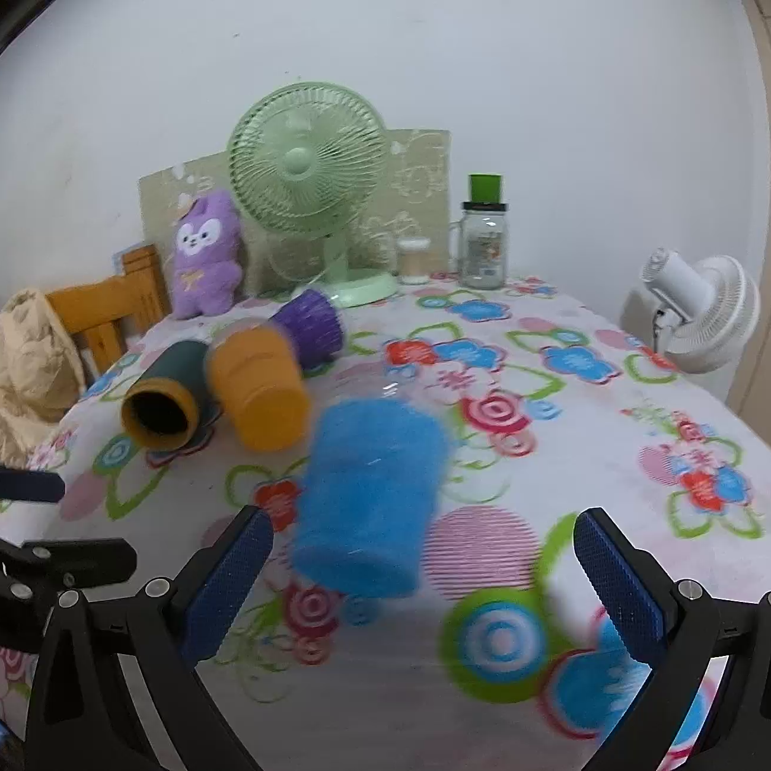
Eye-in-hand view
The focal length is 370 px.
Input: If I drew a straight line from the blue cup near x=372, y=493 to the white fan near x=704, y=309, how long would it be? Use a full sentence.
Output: Between the blue cup near x=372, y=493 and the white fan near x=704, y=309, the distance is 30.8 in.
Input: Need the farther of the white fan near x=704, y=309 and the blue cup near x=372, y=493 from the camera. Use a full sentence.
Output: Looking at the white fan near x=704, y=309 and the blue cup near x=372, y=493, the one further back is the white fan.
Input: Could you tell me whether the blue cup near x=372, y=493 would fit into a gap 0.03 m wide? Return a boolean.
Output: False
